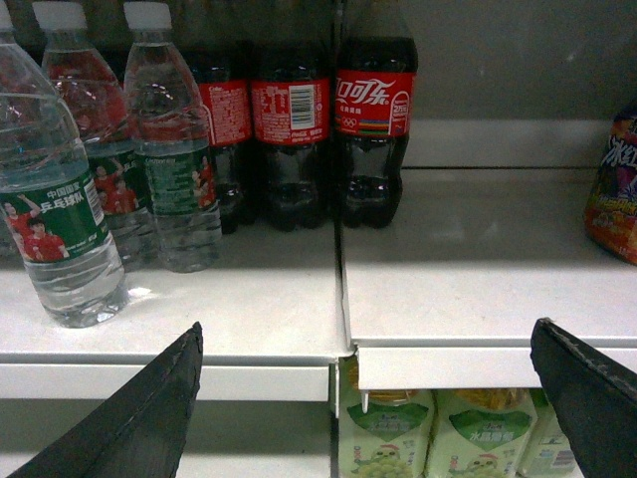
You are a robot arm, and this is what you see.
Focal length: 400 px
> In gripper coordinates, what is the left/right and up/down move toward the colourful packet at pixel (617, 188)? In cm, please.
Aligning the claw with the colourful packet at pixel (617, 188) in the gripper's own frame takes 26.1 centimeters to the right and 7.0 centimeters down.
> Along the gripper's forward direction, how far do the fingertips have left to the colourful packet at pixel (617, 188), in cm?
Only counting the approach direction, the colourful packet at pixel (617, 188) is forward of the fingertip plane by 27.9 centimeters.
